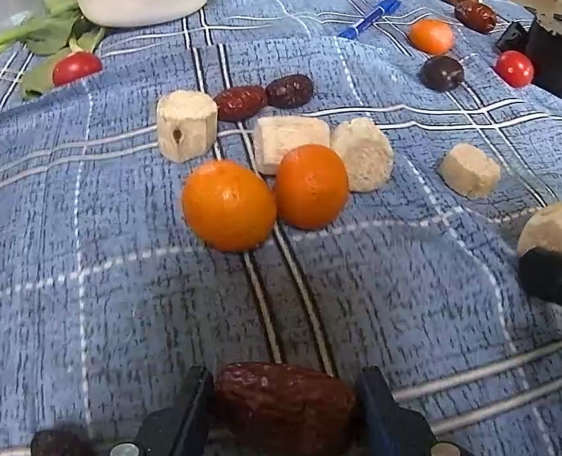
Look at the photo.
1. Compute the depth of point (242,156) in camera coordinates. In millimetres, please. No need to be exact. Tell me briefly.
Estimated at 189 millimeters.
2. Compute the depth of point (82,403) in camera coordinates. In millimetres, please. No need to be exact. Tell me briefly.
Estimated at 115 millimeters.
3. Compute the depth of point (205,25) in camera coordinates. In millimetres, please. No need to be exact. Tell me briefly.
Estimated at 282 millimeters.
